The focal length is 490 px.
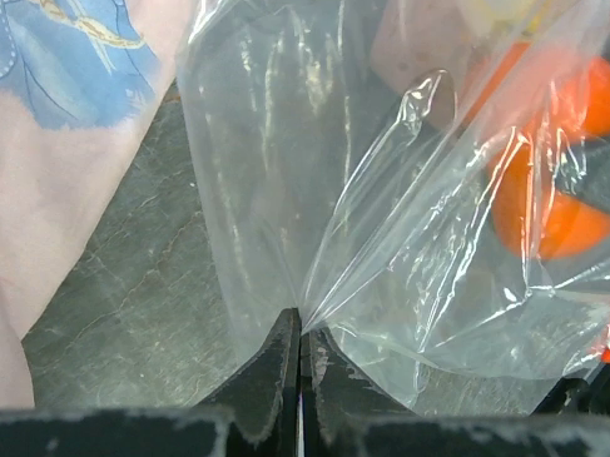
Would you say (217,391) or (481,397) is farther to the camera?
(481,397)

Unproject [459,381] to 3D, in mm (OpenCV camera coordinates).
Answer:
(107, 107, 334)

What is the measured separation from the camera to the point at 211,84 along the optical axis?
9.79 inches

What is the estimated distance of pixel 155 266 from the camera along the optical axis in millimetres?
222

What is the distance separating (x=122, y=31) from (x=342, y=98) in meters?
0.111

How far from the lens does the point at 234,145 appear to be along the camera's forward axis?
0.826 feet

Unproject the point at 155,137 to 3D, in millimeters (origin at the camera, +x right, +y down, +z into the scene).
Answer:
(-70, -43, 232)

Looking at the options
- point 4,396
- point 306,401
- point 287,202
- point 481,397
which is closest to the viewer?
point 306,401

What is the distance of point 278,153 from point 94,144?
0.293 ft

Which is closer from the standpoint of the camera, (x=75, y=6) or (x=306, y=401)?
(x=306, y=401)

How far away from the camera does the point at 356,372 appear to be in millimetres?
94

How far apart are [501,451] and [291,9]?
0.870ft

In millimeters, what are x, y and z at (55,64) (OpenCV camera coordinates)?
(-101, -67, 202)

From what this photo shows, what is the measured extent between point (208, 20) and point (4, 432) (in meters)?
0.246

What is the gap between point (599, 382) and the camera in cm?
44.3

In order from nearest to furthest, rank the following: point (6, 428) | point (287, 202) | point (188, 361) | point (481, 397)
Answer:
point (6, 428) → point (188, 361) → point (287, 202) → point (481, 397)

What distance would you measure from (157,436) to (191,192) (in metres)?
0.213

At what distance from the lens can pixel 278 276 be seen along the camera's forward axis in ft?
0.831

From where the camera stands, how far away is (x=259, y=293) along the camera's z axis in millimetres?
250

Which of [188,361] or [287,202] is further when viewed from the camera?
[287,202]

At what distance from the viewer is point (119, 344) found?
0.207m

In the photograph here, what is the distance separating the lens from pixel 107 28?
8.61 inches

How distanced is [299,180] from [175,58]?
0.084 meters
